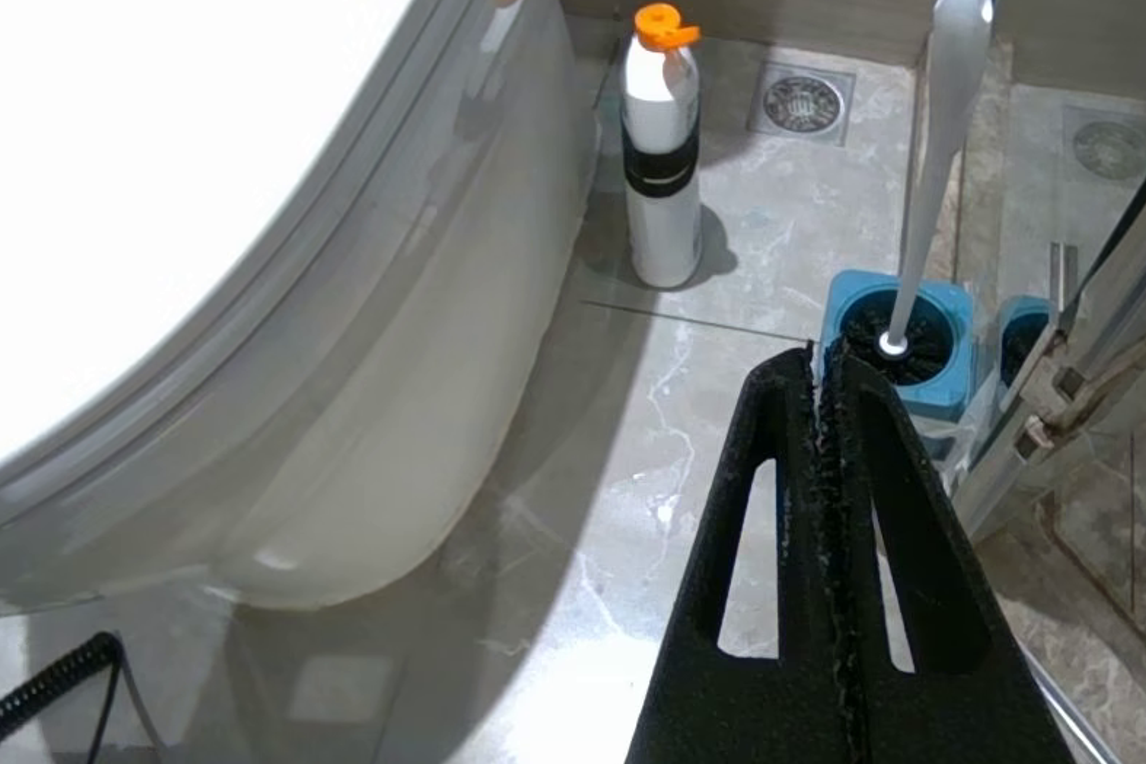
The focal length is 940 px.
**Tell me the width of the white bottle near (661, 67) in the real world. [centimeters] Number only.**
5.2

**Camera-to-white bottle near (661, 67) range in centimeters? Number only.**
63.0

